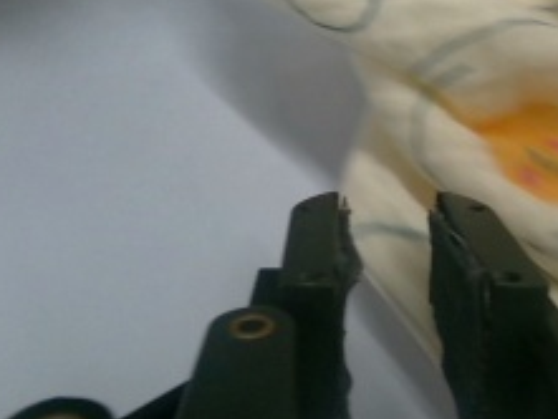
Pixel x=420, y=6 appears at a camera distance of 12.4cm.
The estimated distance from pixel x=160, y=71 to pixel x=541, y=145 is 13.1cm.
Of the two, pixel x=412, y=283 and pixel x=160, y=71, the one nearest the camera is pixel x=412, y=283.
